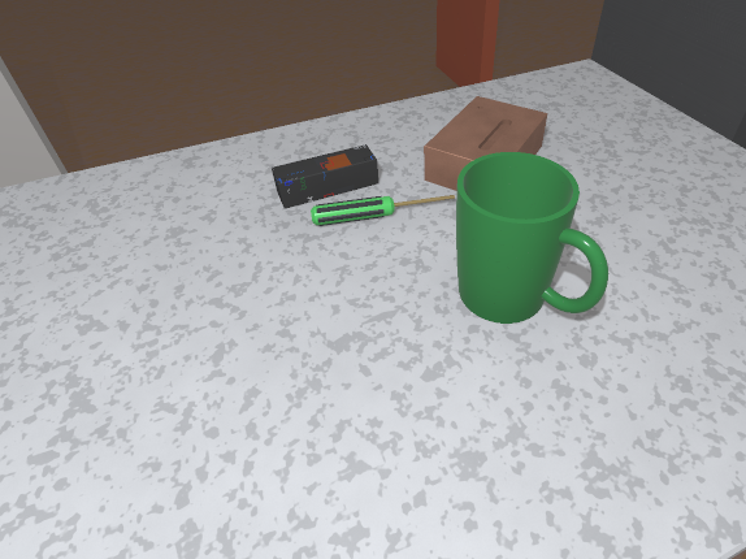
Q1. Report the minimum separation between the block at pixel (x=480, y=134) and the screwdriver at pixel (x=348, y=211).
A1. ~2 centimeters

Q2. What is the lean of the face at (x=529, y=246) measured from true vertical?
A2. ~1 deg

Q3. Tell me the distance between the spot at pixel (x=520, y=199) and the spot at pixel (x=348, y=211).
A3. ~15 centimeters

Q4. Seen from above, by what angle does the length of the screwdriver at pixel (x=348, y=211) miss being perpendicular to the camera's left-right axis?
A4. ~86 deg

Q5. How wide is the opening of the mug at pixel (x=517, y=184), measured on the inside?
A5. ~7 centimeters

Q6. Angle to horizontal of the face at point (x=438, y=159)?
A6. ~90 deg

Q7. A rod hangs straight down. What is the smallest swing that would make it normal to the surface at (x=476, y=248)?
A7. ~88 deg

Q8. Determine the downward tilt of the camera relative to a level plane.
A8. ~46 deg

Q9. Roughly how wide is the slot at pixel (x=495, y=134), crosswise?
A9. ~1 centimeter

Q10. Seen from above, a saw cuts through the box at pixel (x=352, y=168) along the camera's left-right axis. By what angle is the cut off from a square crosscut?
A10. ~74 deg

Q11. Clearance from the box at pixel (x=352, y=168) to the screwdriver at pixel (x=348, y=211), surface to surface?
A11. ~2 centimeters

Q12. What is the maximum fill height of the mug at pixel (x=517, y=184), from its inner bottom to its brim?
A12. ~10 centimeters

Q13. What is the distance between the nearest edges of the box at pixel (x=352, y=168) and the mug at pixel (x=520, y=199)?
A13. ~14 centimeters

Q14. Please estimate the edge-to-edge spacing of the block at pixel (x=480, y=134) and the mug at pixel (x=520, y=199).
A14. ~7 centimeters

